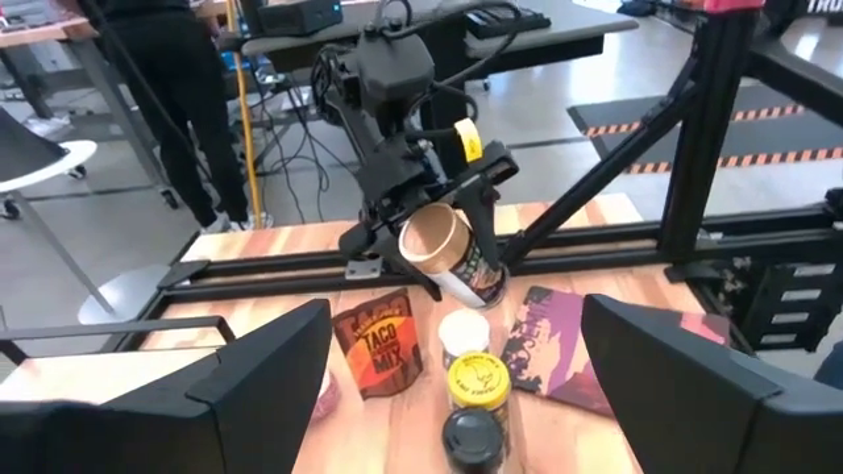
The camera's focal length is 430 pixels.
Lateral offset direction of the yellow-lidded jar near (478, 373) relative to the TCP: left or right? Right.
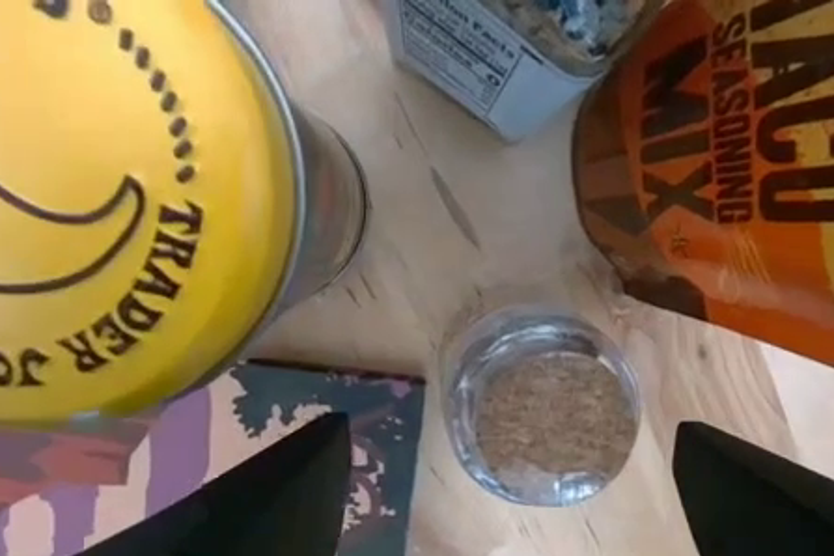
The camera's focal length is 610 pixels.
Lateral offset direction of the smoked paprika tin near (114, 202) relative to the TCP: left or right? Left.
